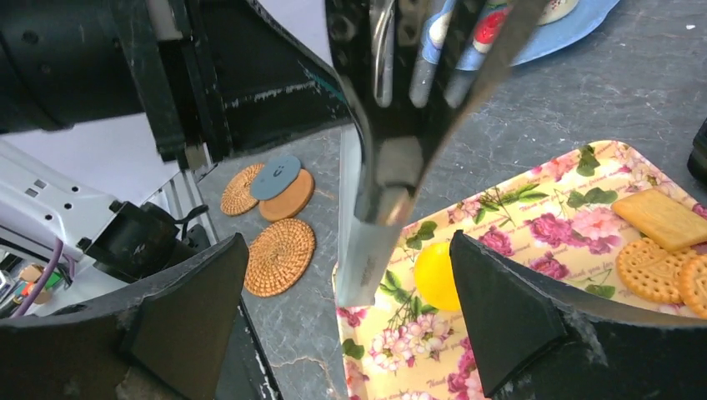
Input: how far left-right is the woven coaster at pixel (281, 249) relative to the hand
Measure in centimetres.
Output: Best guess: 8.6 centimetres to the left.
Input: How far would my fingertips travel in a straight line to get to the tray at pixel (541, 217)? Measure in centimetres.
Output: I estimate 23.9 centimetres.
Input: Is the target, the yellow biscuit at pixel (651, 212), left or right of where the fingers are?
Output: I'd say right.
